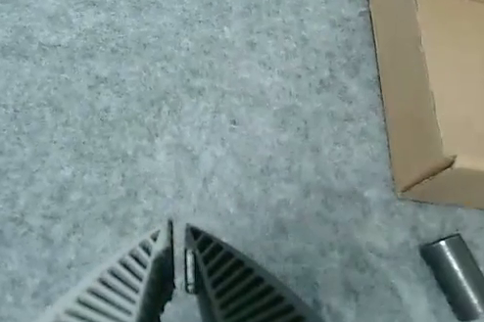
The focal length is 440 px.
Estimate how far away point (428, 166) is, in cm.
18.1
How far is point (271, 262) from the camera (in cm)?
18.2
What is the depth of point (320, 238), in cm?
19.0
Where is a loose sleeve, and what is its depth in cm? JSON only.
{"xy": [459, 277], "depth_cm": 18.1}
